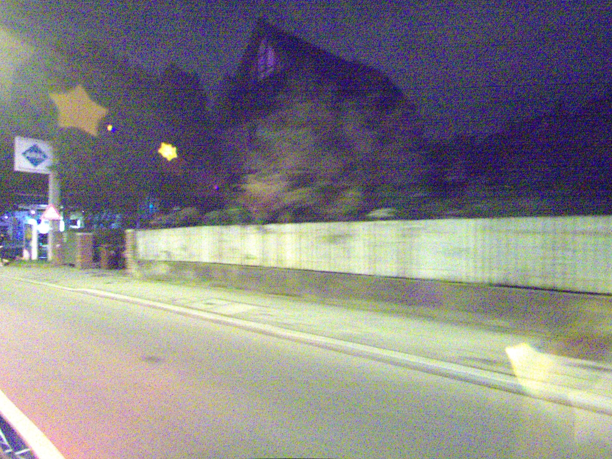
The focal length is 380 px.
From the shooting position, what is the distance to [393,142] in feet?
28.4

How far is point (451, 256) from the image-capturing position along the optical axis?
6.36 meters

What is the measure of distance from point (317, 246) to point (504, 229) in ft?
11.1

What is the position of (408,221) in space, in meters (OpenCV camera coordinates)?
(1.81, -0.14, 6.82)

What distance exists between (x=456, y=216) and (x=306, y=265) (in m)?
3.18

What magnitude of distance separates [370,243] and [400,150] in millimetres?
2402

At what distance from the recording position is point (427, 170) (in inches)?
335

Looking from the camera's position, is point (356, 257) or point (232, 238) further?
point (232, 238)

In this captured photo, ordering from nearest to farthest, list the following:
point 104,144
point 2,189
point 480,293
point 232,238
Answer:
point 480,293
point 232,238
point 104,144
point 2,189

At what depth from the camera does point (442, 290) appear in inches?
235

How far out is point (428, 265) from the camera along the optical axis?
622 centimetres

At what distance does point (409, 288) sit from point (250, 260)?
13.5 ft

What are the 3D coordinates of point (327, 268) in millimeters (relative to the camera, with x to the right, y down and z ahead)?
(425, 739, 7510)

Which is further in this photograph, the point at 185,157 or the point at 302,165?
the point at 185,157

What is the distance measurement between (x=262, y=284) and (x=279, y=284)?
52 centimetres

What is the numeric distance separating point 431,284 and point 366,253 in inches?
51.2

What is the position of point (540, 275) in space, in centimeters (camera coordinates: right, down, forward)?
(316, 61, 524)

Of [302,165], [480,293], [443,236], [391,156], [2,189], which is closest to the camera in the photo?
[480,293]

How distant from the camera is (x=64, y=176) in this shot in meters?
17.7

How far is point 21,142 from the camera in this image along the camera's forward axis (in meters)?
19.0

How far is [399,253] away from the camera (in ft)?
21.4

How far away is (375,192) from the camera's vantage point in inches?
301
